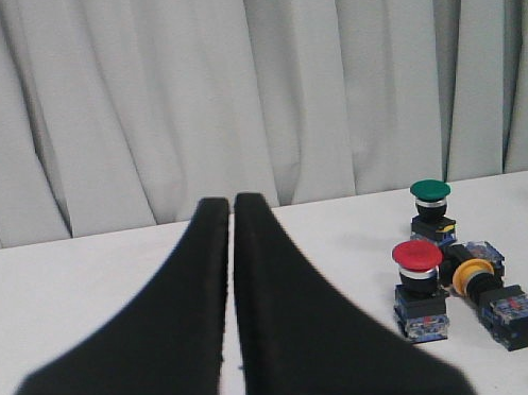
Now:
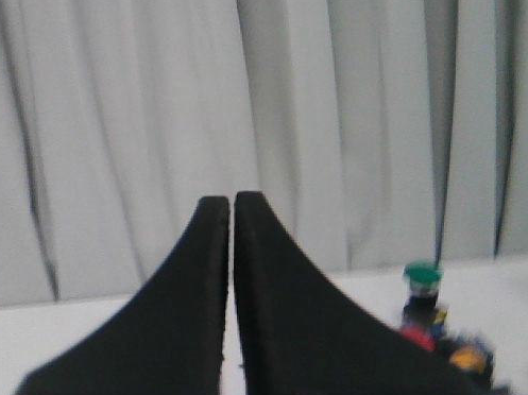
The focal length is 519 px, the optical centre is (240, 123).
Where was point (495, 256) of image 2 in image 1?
[503, 167]
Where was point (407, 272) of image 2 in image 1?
[415, 185]
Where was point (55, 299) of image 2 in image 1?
[68, 235]
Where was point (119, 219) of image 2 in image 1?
[124, 154]
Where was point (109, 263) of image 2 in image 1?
[119, 198]
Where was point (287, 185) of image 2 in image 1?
[290, 110]
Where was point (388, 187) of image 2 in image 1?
[393, 105]
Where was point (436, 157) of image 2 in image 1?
[441, 71]
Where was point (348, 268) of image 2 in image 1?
[356, 188]
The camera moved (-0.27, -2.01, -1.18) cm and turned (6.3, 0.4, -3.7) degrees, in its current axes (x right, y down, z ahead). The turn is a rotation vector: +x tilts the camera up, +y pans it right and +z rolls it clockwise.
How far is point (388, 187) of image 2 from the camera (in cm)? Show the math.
Match in image 1: (393, 105)
Lens distortion: small
Corrected for the turn = (393, 105) rotated by (-6.3, -0.4, 3.7) degrees = (389, 172)
Shift in y = 172 - 187 = -15 px
Pixels from centre = 172 - 123 = 49 px
Depth = (focal length * move down - pixels from centre * move ahead) / shift = (519 * (-2.01) - 49 * (-1.18)) / (-15) = (-1043.19 - (-57.82)) / (-15) = -985.37 / (-15) = 65.7 cm
